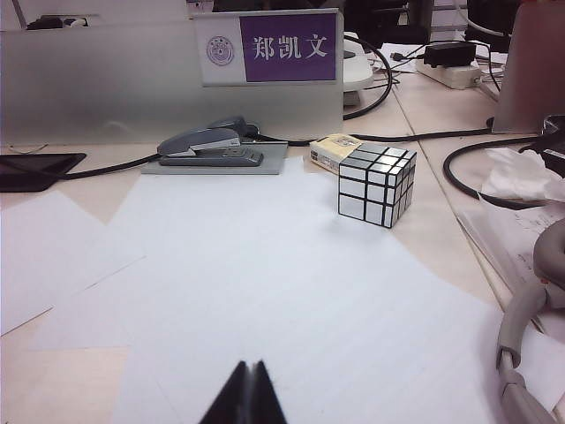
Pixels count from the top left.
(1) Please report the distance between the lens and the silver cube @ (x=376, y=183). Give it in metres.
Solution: 0.367 m
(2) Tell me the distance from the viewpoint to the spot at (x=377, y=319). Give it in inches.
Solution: 11.4 in
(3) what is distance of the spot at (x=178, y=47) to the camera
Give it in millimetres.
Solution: 527 mm
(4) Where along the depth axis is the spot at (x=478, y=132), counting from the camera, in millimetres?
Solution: 560 mm
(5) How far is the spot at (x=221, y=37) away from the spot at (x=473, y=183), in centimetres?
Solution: 35.3 cm
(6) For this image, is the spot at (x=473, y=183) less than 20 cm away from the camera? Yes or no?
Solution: no
